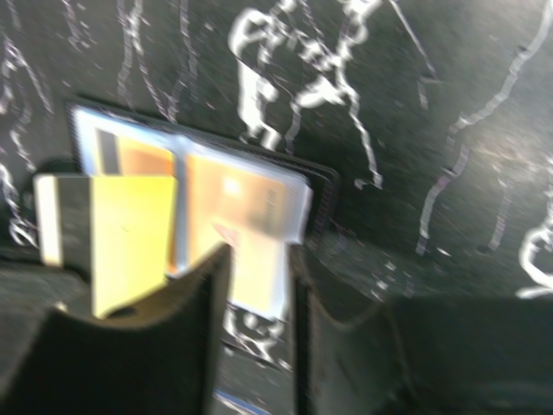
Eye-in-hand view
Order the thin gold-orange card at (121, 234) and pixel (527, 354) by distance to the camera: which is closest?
In the comparison between the thin gold-orange card at (121, 234) and pixel (527, 354), the closer to the camera is pixel (527, 354).
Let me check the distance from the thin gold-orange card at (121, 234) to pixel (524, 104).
Measured point to point, the thin gold-orange card at (121, 234) and pixel (524, 104) are 16.9 centimetres apart.
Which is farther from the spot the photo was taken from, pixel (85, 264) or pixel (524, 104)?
Ranking pixel (85, 264) and pixel (524, 104) by depth, the farther comes out as pixel (85, 264).
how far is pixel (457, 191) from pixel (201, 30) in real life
Straight-line distance, pixel (201, 30) to pixel (457, 191): 12.8 centimetres.
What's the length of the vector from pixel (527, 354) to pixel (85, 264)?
Pixel (85, 264) lies at a distance from pixel (527, 354) of about 16.4 centimetres.
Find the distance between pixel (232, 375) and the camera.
Pixel (232, 375) lies at roughly 27.6 centimetres from the camera.
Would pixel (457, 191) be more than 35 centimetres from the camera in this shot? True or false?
False.
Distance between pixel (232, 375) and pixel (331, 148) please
As the crow flies, pixel (232, 375) to pixel (331, 148) is 21.4 centimetres.
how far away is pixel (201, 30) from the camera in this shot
From where the picture was taken, pixel (201, 30) is about 14.5 centimetres away.
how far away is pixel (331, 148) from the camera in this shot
The distance between the lens and pixel (331, 148) is 15.0 centimetres.
